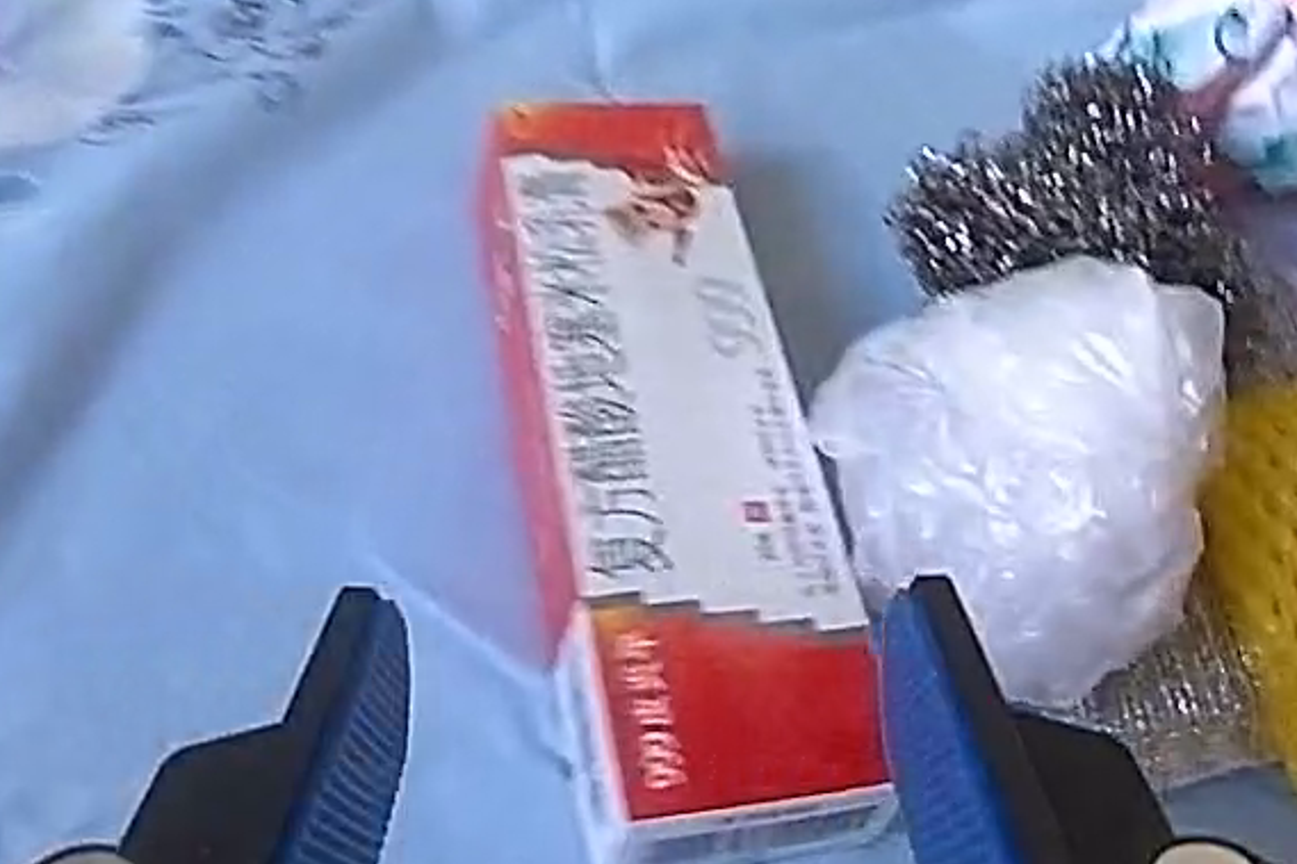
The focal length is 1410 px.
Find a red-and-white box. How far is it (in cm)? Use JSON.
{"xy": [678, 502], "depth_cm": 20.0}
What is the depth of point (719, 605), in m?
0.19
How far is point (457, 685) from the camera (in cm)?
20.2
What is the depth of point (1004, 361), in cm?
19.0
